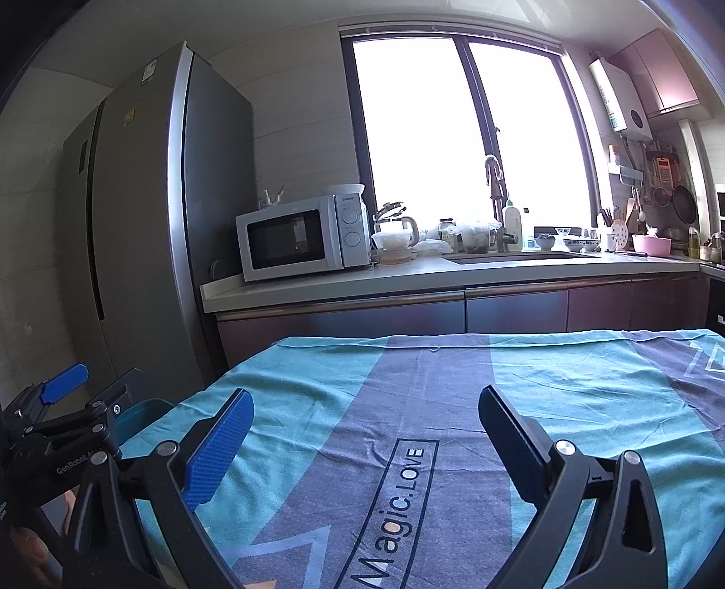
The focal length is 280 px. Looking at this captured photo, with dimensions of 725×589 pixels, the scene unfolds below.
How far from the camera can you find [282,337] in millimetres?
759

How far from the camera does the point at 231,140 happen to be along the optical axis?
916mm

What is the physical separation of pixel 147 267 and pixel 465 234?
48.03 inches

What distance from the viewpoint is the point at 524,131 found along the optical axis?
1.11m

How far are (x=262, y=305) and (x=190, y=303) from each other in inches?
9.15

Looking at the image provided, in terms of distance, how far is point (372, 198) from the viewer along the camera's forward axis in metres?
1.24

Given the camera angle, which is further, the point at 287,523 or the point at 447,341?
the point at 447,341

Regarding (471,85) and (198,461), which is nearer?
(198,461)

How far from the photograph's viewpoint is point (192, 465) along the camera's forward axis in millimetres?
60

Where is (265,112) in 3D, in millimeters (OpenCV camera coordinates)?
(-503, -1018, 1080)

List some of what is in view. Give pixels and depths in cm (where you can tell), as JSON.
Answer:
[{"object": "cloth", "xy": [408, 408], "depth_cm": 29.0}, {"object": "window", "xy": [462, 136]}]

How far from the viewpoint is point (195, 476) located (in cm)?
6.0

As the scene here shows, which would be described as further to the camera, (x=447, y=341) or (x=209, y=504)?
(x=447, y=341)

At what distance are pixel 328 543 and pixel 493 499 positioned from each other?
12.0 cm

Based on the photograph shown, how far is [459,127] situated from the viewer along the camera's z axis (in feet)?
3.77

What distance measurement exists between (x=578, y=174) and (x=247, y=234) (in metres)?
1.79

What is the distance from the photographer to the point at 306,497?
17.9 centimetres

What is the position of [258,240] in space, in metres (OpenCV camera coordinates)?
(-0.376, -0.253, 0.912)
